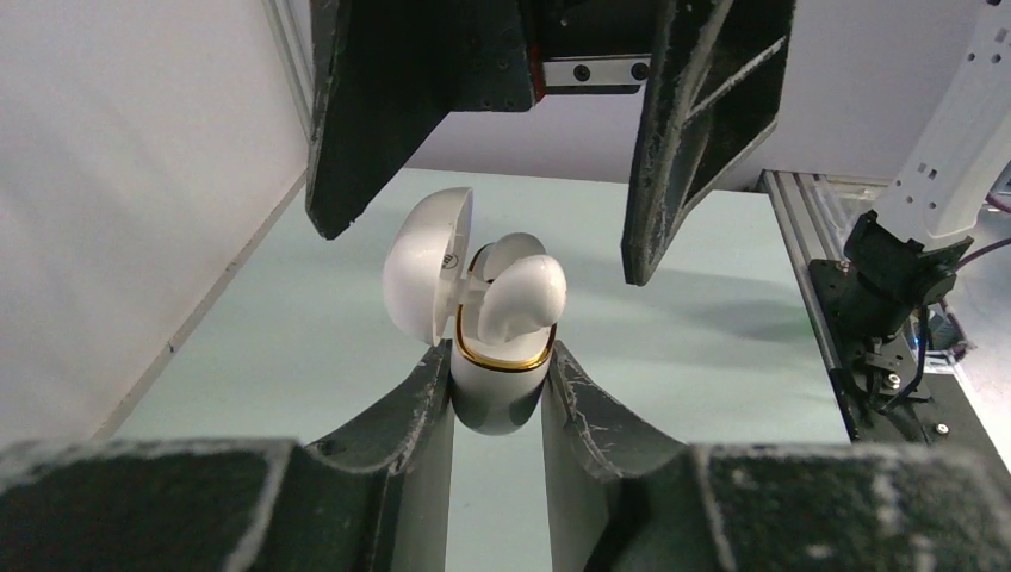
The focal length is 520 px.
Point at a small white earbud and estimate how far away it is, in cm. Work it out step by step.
Pixel: (525, 298)
Endpoints: (480, 313), (565, 280)
Span in pixels = √((565 − 480)² + (313 − 280)²) = 91 px
Physical span ≈ 1.9 cm
Depth = focal length × physical span ÷ span in pixels = 520 × 1.9 ÷ 91 = 10.9 cm
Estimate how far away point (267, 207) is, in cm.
75.4
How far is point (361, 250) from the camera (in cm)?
68.6
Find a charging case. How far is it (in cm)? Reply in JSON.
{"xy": [433, 292], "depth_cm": 10.3}
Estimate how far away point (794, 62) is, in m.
0.684
